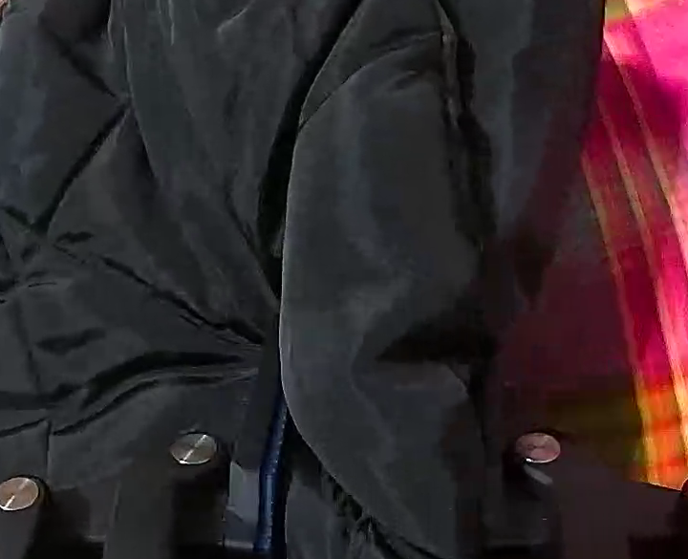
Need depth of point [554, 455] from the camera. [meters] Roughly 0.083 meters.
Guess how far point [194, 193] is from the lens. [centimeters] Roughly 15.3 centimeters.
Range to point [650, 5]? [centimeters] Roughly 14.7 centimeters.
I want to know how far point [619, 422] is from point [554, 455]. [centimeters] Roughly 6.3 centimeters.
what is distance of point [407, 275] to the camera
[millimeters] Roughly 91 millimeters.
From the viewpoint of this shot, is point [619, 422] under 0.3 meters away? Yep.
